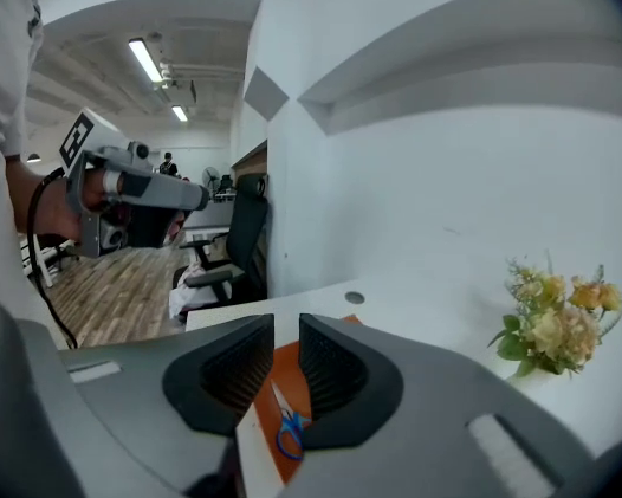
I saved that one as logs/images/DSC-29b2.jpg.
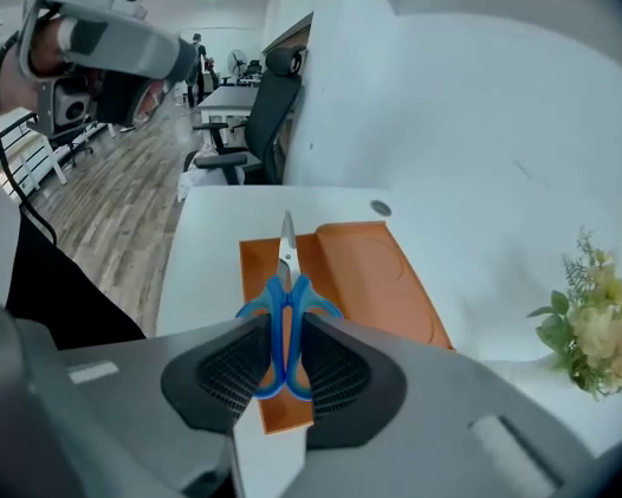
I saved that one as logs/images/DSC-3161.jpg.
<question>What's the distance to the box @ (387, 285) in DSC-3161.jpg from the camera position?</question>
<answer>0.26 metres</answer>
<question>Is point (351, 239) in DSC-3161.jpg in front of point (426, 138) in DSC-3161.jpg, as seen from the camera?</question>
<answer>yes</answer>
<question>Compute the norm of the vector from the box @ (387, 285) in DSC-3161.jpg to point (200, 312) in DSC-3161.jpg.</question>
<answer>0.29 metres</answer>
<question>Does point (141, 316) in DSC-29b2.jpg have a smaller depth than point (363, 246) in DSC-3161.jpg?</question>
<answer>no</answer>
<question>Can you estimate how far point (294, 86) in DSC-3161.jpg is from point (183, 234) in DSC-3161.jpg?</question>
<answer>0.82 metres</answer>
